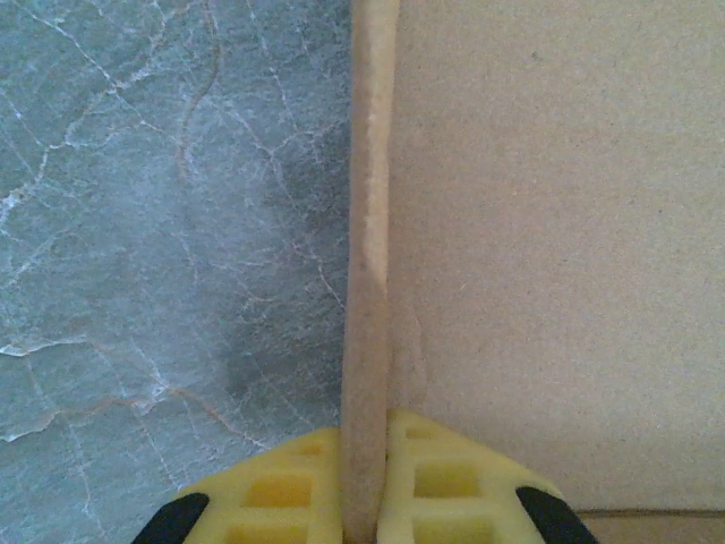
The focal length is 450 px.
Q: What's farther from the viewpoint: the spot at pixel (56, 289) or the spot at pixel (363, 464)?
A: The spot at pixel (56, 289)
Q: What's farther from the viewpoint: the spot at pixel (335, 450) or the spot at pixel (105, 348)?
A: The spot at pixel (105, 348)
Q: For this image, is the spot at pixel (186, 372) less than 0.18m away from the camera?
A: Yes
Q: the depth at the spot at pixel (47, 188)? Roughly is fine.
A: 0.10m
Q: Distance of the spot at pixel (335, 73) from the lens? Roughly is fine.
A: 0.10m
